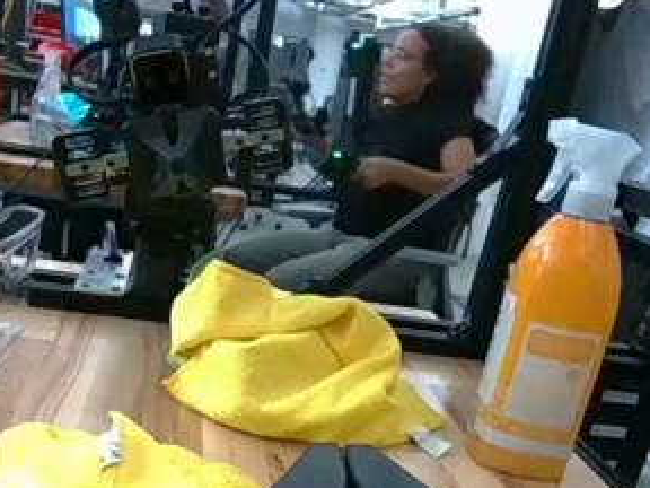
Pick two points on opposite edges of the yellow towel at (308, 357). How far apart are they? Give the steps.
True span: about 11.6 cm
Edge pixels: (287, 437), (325, 298)
Span in the image = sqrt((325 - 287)^2 + (437 - 298)^2) = 144 px
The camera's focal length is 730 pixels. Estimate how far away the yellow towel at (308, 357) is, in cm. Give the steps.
Distance from the camera = focal length * true span / span in the image = 730 * 11.6 / 144 = 58.8 cm
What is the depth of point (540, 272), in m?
0.510
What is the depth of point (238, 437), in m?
0.544
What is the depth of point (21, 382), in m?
0.570
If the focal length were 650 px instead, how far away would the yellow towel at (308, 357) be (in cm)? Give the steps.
Distance from the camera = focal length * true span / span in the image = 650 * 11.6 / 144 = 52.4 cm
